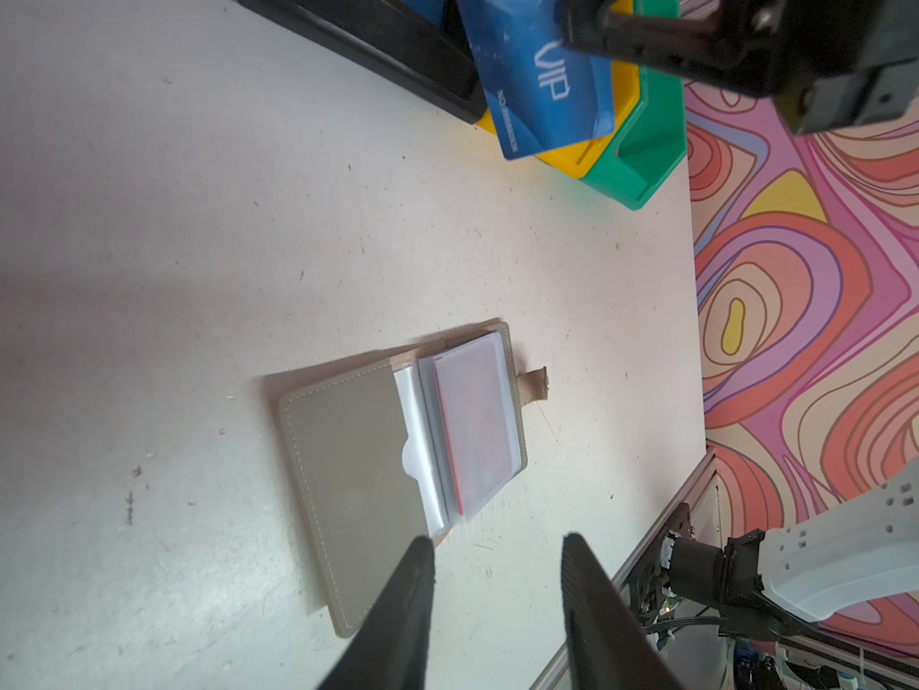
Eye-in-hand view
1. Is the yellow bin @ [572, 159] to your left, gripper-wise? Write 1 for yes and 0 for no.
0
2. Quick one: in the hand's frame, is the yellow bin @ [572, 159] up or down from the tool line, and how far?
7.1 cm up
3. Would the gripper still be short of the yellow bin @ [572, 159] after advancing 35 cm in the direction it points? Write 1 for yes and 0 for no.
0
